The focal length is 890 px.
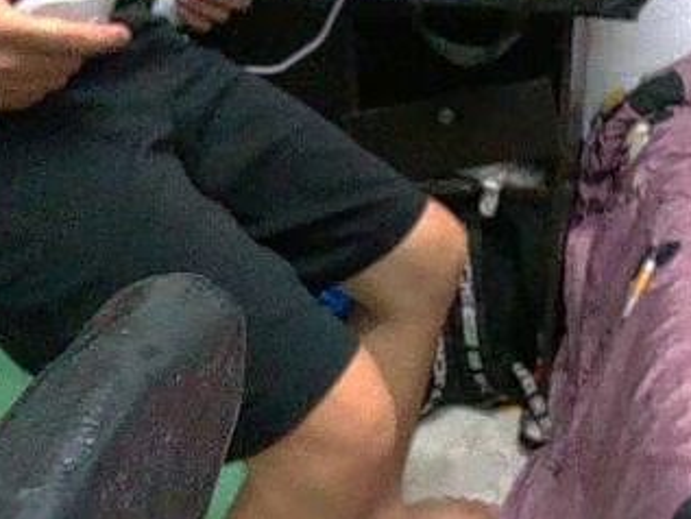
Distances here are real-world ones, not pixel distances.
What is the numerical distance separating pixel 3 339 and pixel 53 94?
0.185 m

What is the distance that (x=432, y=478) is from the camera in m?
1.297

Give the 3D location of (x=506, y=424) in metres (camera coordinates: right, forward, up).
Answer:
(0.260, 1.391, -0.265)

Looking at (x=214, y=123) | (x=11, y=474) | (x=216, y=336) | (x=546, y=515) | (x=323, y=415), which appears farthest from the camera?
(x=546, y=515)

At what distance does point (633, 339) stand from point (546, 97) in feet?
1.252

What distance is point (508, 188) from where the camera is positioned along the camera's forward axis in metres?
1.255

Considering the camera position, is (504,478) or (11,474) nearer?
(11,474)

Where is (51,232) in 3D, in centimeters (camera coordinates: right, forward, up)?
(-20.4, 65.9, 1.9)

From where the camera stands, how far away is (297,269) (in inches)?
35.37

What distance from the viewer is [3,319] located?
67.6 cm

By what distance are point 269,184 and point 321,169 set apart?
0.054 m

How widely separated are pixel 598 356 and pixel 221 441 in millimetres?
1095

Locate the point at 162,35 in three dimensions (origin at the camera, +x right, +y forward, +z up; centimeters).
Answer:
(-16.2, 83.9, 20.3)

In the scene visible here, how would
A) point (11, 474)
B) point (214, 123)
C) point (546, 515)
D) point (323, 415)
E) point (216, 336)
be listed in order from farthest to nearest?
point (546, 515) > point (214, 123) > point (323, 415) > point (216, 336) > point (11, 474)

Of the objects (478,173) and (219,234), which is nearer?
(219,234)

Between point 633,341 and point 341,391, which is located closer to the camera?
point 341,391

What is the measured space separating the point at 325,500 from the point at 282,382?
0.099m

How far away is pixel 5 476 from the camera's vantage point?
2.56 inches

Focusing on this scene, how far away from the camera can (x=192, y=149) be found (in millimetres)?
830

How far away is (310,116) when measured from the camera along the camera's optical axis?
90.6 centimetres

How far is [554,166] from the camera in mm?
1227

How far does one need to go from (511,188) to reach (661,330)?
41.9 cm

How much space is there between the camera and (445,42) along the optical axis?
44.02 inches
